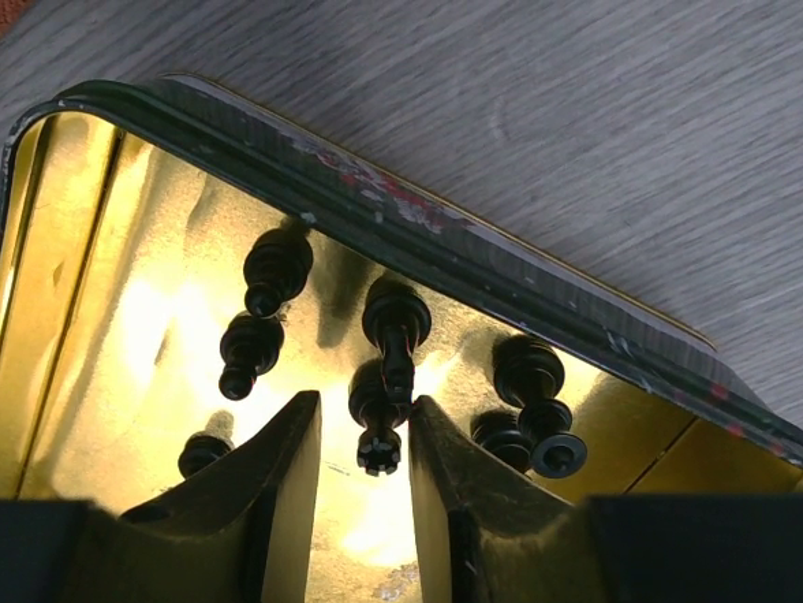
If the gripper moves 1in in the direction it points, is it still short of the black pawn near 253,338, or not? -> No.
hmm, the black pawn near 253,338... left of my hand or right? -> left
